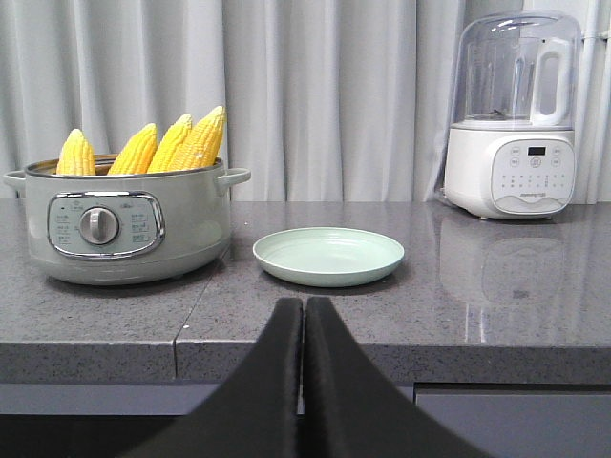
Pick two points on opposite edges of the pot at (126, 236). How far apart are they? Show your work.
Actual size: about 12.5 cm
Edges: (126, 175), (126, 283)
Size in the image = 283 - 175 = 108 px
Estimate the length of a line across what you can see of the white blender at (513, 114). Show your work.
Actual size: about 22.5 cm
Edges: (452, 112), (573, 116)
Size in the image = sqrt((573 - 452)^2 + (116 - 112)^2) = 121 px
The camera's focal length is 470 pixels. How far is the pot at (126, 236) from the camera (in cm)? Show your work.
Depth = focal length * actual size / size in the image = 470 * 12.5 / 108 = 54.4 cm
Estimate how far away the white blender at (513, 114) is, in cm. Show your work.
Depth = focal length * actual size / size in the image = 470 * 22.5 / 121 = 87.4 cm
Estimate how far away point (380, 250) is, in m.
0.649
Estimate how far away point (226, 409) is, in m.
0.070
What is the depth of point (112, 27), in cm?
100.6
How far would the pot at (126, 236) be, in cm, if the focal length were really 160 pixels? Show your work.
Depth = focal length * actual size / size in the image = 160 * 12.5 / 108 = 18.5 cm
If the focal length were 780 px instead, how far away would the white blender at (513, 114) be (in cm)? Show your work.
Depth = focal length * actual size / size in the image = 780 * 22.5 / 121 = 145.0 cm
